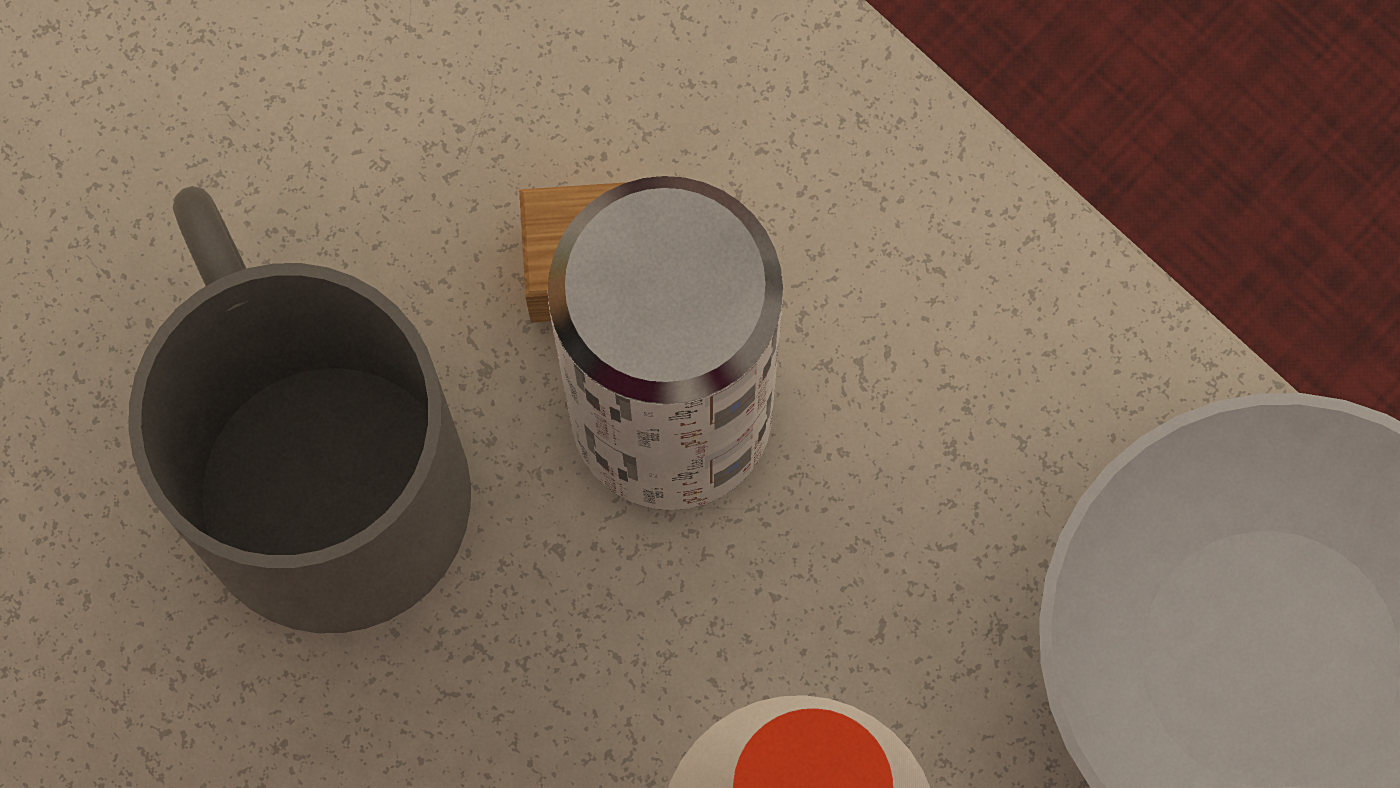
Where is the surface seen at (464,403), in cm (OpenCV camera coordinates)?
(-6.2, 0.3, 86.3)

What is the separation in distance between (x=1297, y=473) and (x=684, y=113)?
0.189 meters

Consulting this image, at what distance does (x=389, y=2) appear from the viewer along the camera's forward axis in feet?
2.913

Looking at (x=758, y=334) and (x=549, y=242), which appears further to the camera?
(x=549, y=242)

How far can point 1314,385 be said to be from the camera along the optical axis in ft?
5.117

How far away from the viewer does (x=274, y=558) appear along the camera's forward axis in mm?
753

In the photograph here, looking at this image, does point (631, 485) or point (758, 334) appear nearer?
point (758, 334)

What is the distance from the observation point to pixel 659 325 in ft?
2.392

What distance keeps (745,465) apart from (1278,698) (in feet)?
0.492

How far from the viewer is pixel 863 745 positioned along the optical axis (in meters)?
0.611

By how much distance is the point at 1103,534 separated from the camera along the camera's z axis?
83.1 cm

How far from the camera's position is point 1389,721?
33.02 inches

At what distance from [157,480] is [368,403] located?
0.341 ft

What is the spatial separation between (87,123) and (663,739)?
0.228 metres

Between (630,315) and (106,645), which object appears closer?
(630,315)

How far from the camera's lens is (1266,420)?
32.69 inches

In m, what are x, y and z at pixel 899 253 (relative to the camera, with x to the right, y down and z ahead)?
(0.053, -0.038, 0.872)
